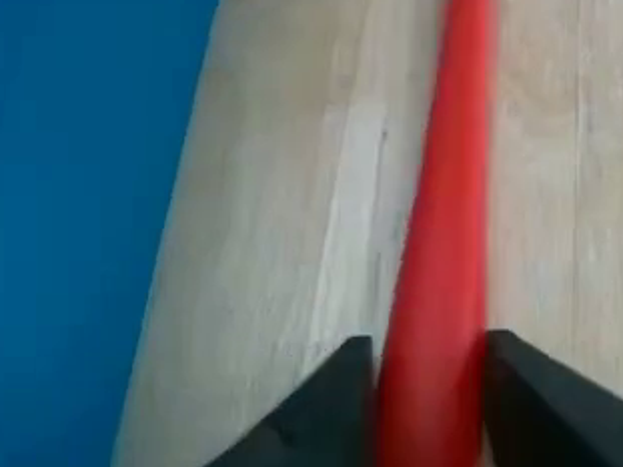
From the camera, how far is the red spatula at 441,177?
[1] 10.6 centimeters
[2] 31.8 centimeters
[3] 18.3 centimeters
[4] 6.1 centimeters
Answer: 1
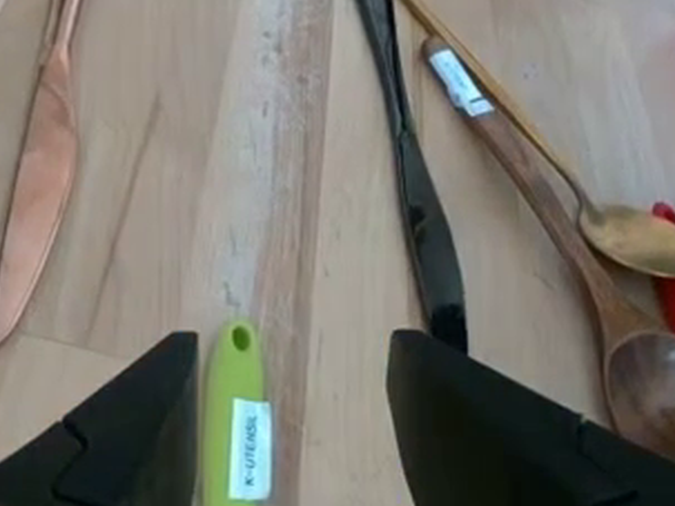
From the camera, how far is the copper knife at 41,121?
[1] 24.4 centimeters
[2] 53.2 centimeters
[3] 11.2 centimeters
[4] 5.1 centimeters
Answer: 1
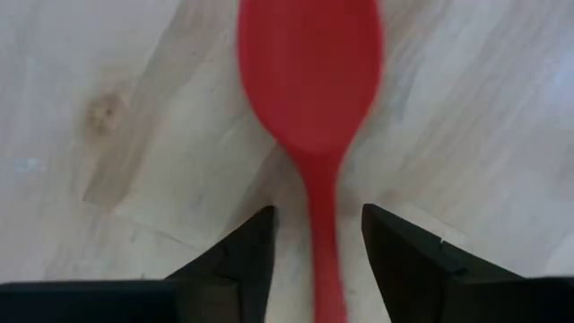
From the camera, how far is the spoon at 312,107?
[1] 4.2 centimeters
[2] 9.5 centimeters
[3] 6.3 centimeters
Answer: 2
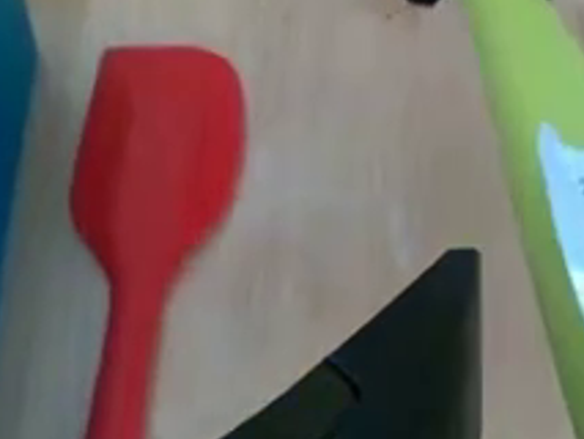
From the camera, how far is point 28,58?
[1] 100.5 centimeters
[2] 204.0 centimeters
[3] 24.4 centimeters
[4] 49.5 centimeters
Answer: 3
